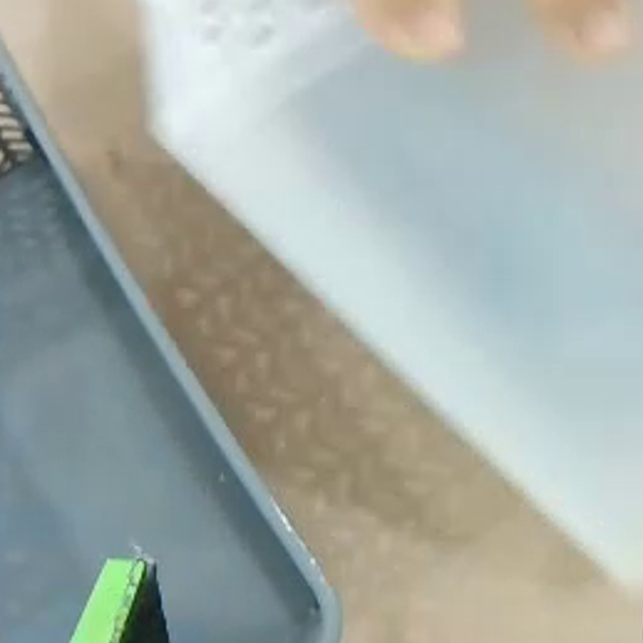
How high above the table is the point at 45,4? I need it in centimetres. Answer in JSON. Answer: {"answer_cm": 0.0}
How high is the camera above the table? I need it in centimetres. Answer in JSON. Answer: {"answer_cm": 42.5}
